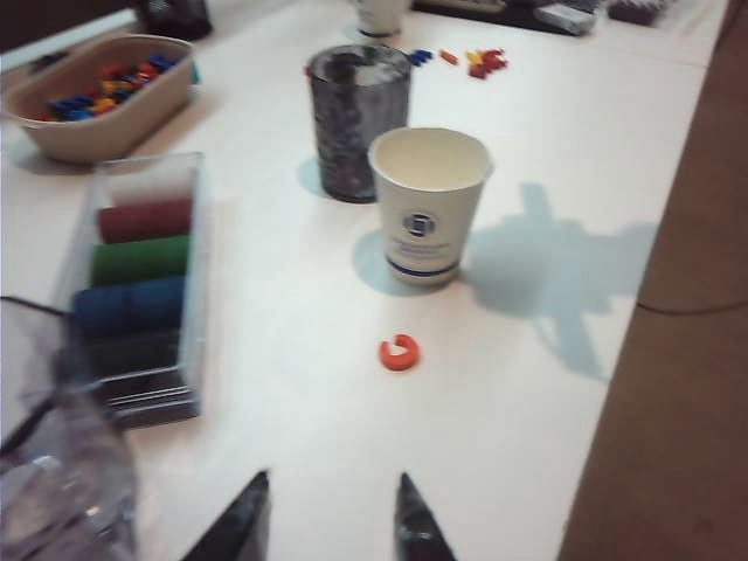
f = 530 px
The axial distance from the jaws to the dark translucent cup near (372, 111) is 32 cm.
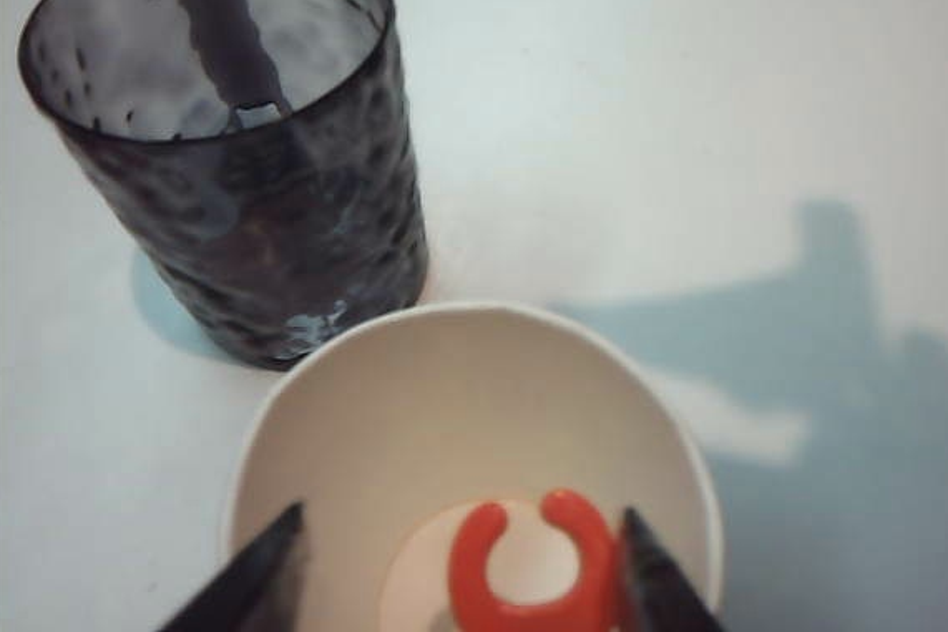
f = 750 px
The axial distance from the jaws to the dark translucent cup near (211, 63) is 14 cm.
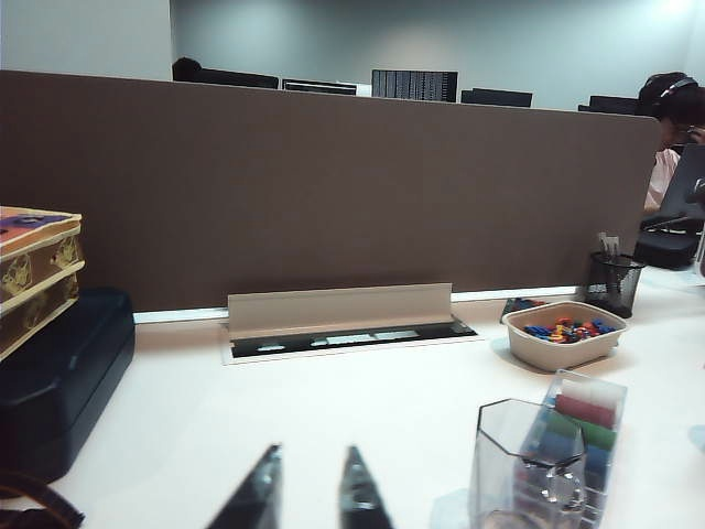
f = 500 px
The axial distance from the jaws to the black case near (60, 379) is 26 cm.
